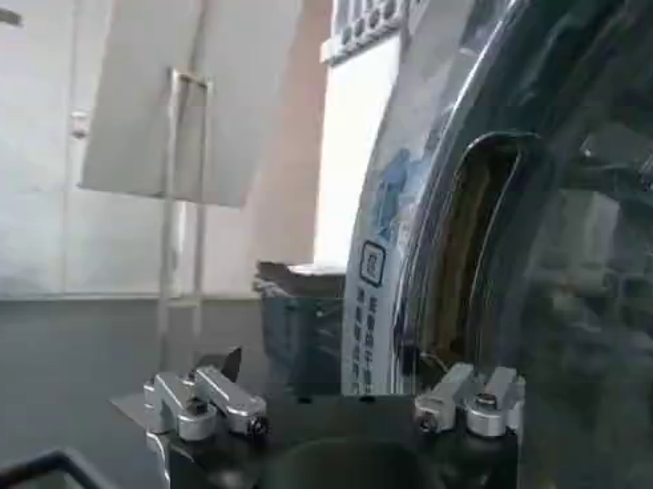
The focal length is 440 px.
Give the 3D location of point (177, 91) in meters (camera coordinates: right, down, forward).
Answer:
(-0.399, -0.410, 1.166)

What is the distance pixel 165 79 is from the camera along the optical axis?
114.0cm

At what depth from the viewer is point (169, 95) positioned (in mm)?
1156

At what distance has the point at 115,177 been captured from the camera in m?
1.085

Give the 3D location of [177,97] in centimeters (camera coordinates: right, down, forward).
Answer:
(-40.0, -39.3, 116.9)

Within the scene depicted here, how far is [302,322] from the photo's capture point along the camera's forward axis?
1.238m

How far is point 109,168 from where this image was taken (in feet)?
3.525

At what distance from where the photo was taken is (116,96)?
1.060 metres

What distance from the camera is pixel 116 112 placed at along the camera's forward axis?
1.065 m

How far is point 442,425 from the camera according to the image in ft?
0.416

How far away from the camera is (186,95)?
119.1cm
